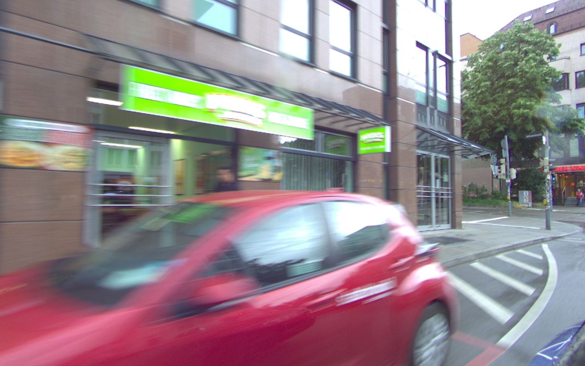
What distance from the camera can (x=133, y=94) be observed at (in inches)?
182

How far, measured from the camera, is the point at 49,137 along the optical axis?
177 inches

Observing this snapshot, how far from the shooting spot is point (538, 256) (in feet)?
26.8

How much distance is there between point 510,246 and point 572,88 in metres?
38.0

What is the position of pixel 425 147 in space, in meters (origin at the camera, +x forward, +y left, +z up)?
(11.33, -4.26, 1.09)

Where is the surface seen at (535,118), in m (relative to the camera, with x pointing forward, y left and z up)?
(27.46, -18.50, 4.71)

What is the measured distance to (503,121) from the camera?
30142 mm

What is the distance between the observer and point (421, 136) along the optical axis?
36.9ft

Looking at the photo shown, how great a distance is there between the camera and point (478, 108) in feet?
98.4

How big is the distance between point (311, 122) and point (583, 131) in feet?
105

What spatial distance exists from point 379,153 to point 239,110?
491 centimetres

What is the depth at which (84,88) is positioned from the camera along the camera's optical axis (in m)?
4.78

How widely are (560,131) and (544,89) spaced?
470cm

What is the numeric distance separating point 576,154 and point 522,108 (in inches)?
594

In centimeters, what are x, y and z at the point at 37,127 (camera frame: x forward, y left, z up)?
(441, 341, 72)

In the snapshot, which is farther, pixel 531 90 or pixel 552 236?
pixel 531 90

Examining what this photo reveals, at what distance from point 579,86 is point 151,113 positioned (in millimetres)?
45666

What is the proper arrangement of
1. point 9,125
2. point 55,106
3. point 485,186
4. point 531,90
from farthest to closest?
point 485,186 → point 531,90 → point 55,106 → point 9,125

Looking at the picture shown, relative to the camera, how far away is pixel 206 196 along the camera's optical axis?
272 centimetres

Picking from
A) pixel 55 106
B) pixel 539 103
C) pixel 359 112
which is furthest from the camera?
pixel 539 103

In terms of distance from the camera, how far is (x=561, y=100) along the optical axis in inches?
1214

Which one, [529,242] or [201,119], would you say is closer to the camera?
[201,119]

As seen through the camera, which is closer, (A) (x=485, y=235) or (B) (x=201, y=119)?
(B) (x=201, y=119)
